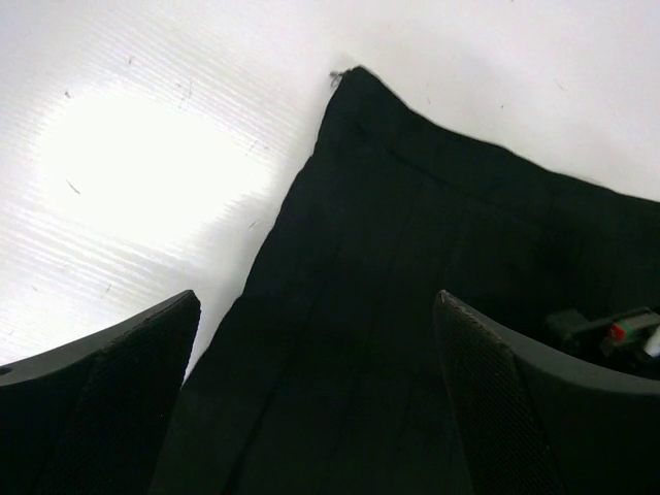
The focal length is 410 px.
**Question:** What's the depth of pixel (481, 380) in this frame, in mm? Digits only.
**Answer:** 100

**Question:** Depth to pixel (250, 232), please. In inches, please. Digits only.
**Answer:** 11.2

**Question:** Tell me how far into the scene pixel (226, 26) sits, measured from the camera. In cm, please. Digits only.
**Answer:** 27.1

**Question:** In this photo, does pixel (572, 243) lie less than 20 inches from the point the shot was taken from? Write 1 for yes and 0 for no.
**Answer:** 1

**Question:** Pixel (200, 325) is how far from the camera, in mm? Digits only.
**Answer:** 280

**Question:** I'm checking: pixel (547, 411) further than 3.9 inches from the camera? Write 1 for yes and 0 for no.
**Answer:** 0

